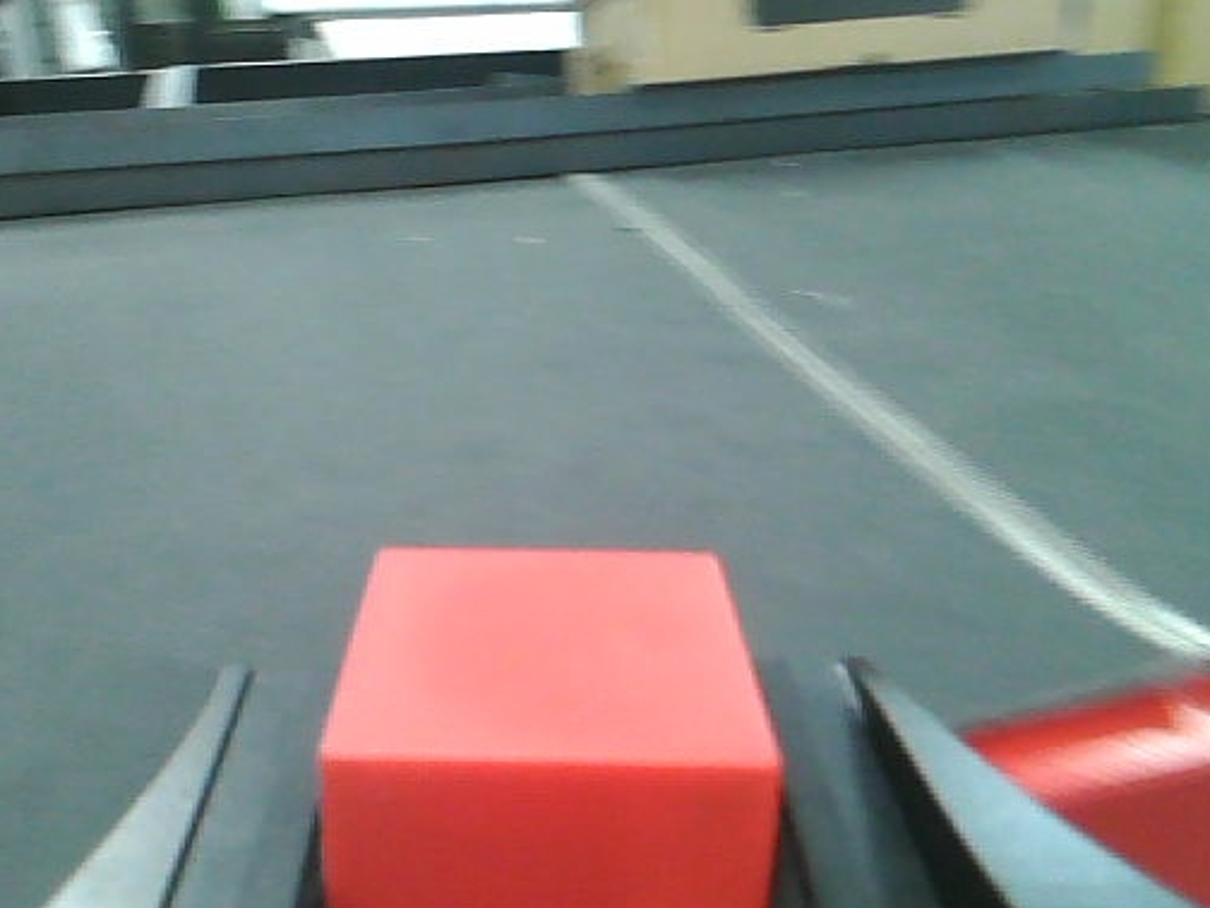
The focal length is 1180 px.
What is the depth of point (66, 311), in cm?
95.1
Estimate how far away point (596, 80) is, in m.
1.569
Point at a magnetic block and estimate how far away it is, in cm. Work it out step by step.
Position in the image: (546, 772)
Opposite edges: (322, 791), (781, 791)
Size in the image = 781 - 322 = 459 px
True size ~ 3.4 cm
Depth = focal length * true size / size in the image = 1180 * 3.4 / 459 = 8.7 cm
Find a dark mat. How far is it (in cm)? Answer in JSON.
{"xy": [243, 409], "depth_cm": 75.6}
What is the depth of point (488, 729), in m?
0.091
